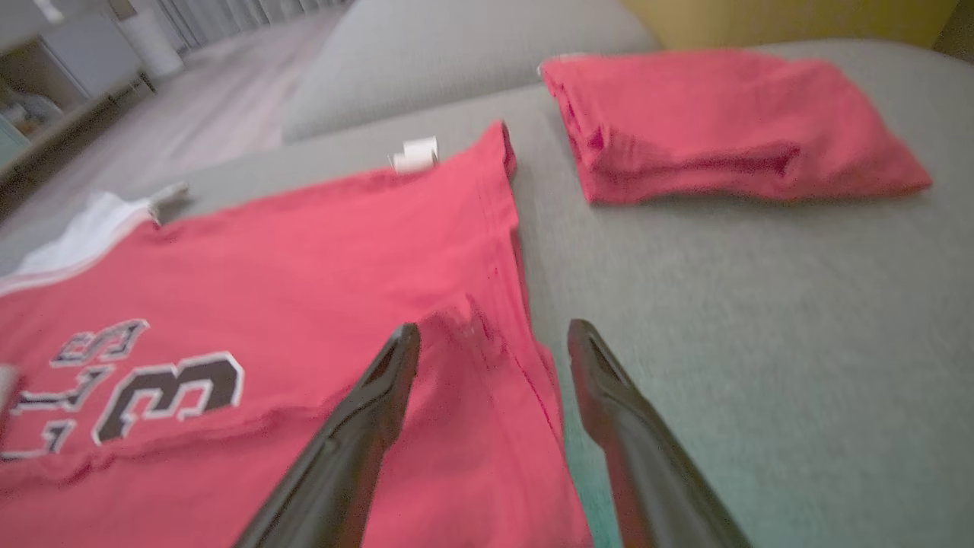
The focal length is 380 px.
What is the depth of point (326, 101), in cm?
50.8
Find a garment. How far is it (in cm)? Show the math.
Position in the image: (739, 122)
Edges: (565, 127), (883, 123)
Apparent size = √((883 - 565)² + (127 - 123)²) = 318 px
Physical size ≈ 15.4 cm
Distance from the camera = focal length × physical size / apparent size = 380 × 15.4 / 318 = 18.4 cm
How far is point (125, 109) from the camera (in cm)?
217.7
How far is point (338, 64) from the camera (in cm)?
55.6
